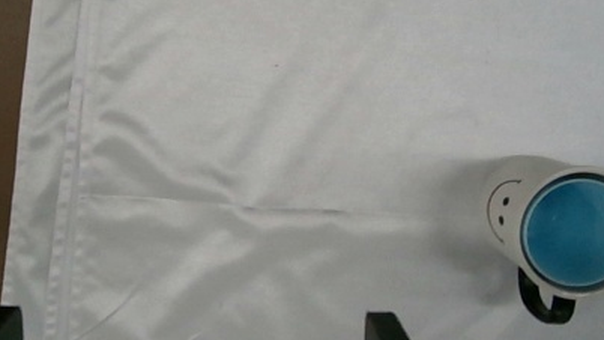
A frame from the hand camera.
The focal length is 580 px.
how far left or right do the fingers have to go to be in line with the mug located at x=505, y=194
Right 21.8 cm
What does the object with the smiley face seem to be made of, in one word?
Ceramic
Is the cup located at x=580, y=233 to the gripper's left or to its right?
Right
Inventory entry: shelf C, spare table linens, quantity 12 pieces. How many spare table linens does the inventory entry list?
The entry lists 12 pieces.
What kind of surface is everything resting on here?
It's a shiny white cloth with creases and a stitched hem along the left side.
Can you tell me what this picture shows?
A white mug with a smiley face, a blue inside and a black handle sits at the right of a creased white cloth, with dark gripper tips at the bottom edge.
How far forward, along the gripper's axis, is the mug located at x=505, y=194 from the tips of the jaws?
About 27.6 cm
